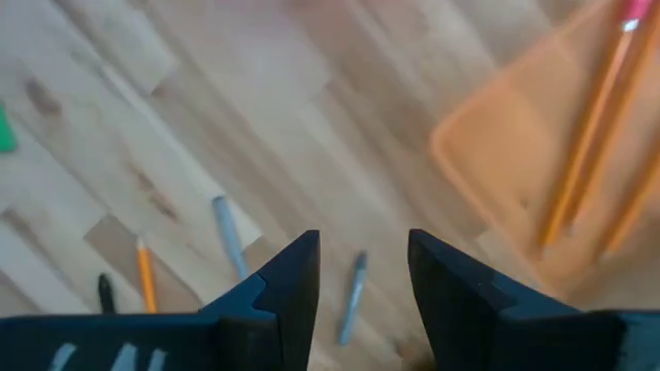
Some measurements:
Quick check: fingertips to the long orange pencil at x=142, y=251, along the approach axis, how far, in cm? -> 15.7 cm
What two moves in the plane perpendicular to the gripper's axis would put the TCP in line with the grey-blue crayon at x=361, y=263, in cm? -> 1.0 cm to the right / 10.3 cm down
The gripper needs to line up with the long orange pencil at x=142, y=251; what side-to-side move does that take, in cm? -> 18.1 cm to the left
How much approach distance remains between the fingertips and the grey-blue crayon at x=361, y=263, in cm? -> 14.4 cm
